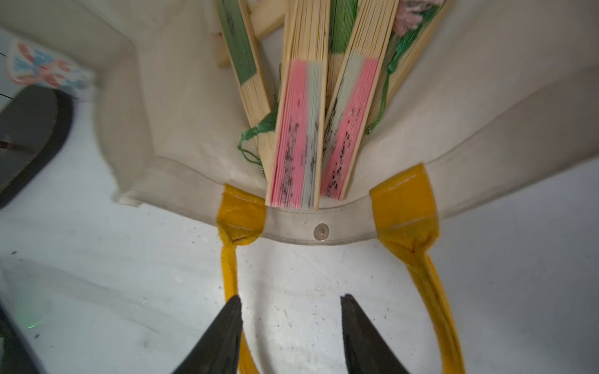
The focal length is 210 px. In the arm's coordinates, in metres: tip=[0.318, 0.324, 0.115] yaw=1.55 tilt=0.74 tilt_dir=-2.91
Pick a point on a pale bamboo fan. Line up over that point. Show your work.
Pale bamboo fan: pixel (294, 183)
Where the gripper would land: (318, 275)
Error right in the picture ~ -0.010 m
Error up in the picture ~ 0.066 m
Picture right, in the arm's axes = (cos(yaw), sin(yaw)) = (cos(1.55), sin(1.55)) = (0.021, 1.000)
Picture up, in the arm's axes = (-sin(yaw), cos(yaw)) = (-1.000, 0.021)
Move = error right * picture right + error up * picture up = -0.010 * (0.021, 1.000) + 0.066 * (-1.000, 0.021) = (-0.066, -0.009) m
Goal = tip + move = (0.318, 0.324) + (-0.066, -0.009) = (0.252, 0.315) m
Length of the move = sqrt((-0.066)**2 + (-0.009)**2) = 0.067 m
Lined up to begin with (within 0.02 m)? 0.067 >= 0.02, so no
